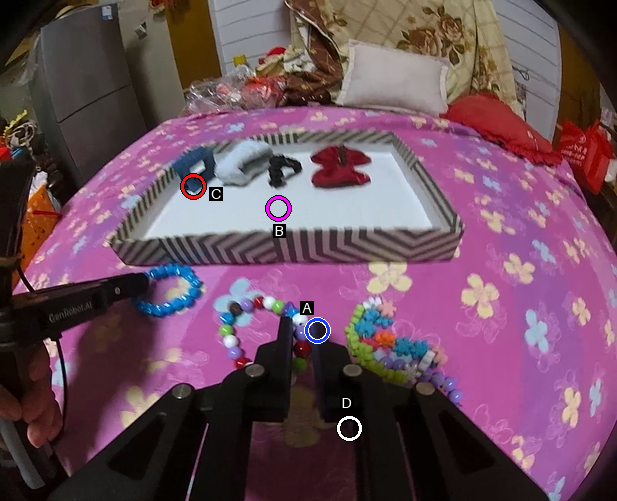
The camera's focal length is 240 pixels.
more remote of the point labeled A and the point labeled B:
point labeled B
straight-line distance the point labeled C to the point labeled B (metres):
0.138
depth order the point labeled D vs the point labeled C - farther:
point labeled C
